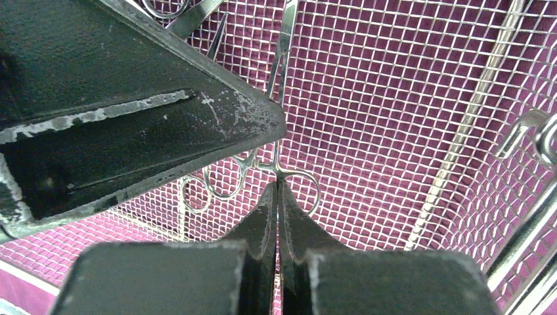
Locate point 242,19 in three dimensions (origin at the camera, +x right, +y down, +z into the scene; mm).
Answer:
(-20, -71, 145)

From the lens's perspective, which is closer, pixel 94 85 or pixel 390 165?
pixel 94 85

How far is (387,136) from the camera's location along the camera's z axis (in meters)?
0.142

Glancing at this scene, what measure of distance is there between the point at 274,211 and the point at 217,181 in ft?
0.316

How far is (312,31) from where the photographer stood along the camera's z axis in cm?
13.6

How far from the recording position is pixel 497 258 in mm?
82

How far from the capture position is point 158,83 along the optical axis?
0.274ft

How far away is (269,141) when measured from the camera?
0.348 feet

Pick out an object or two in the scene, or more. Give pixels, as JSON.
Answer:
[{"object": "forceps", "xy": [285, 43]}]

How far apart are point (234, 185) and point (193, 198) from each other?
4.0cm

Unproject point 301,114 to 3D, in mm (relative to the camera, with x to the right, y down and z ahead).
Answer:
(11, -23, 154)

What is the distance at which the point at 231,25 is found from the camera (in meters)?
0.149

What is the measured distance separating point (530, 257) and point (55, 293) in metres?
0.453

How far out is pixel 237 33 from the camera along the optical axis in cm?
14.9

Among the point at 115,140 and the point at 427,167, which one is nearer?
the point at 115,140

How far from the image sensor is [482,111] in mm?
125

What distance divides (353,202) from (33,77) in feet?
0.481

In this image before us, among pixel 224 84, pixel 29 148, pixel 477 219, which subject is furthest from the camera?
pixel 477 219
